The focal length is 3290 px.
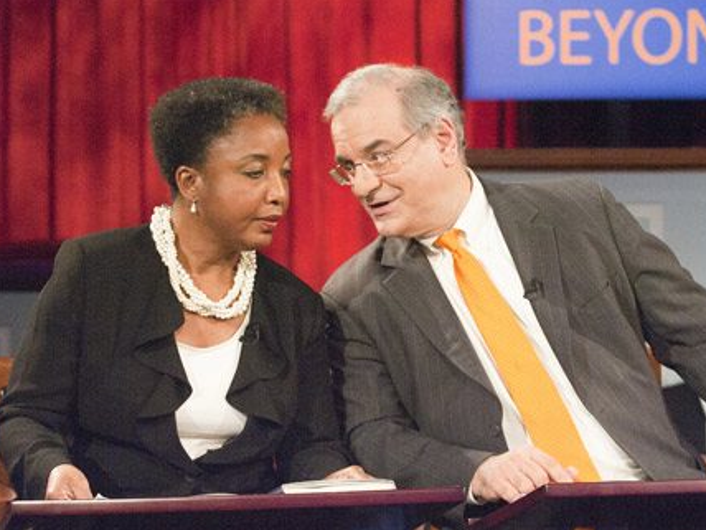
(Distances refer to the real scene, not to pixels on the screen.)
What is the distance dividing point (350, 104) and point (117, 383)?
78 centimetres

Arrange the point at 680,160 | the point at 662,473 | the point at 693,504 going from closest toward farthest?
the point at 693,504 < the point at 662,473 < the point at 680,160

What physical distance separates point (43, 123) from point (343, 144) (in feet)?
15.3

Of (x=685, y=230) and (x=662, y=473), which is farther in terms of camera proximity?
(x=685, y=230)

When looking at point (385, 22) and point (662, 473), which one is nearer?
point (662, 473)

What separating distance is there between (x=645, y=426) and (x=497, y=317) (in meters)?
0.34

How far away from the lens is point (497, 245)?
6.13 m

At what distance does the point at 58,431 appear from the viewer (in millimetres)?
5721

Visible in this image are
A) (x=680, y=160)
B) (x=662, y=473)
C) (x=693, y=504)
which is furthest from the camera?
(x=680, y=160)

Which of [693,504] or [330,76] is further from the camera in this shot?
[330,76]

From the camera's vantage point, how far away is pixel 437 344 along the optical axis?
5.92m

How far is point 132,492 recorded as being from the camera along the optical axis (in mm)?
5694

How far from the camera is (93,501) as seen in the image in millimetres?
4191

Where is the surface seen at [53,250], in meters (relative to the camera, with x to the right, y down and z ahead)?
(-0.97, -0.05, 10.70)

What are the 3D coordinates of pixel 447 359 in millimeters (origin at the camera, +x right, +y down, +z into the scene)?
(170, 168, 5890)

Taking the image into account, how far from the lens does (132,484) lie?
224 inches

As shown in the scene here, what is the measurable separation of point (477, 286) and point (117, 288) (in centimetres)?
66

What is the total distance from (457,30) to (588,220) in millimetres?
4483

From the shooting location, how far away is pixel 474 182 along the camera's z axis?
20.7ft

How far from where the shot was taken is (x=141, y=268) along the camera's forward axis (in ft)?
19.6

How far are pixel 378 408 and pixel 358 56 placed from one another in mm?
4676

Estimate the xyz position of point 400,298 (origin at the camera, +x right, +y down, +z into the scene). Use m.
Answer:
(0.09, 0.06, 6.05)

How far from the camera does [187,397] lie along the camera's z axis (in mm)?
5774
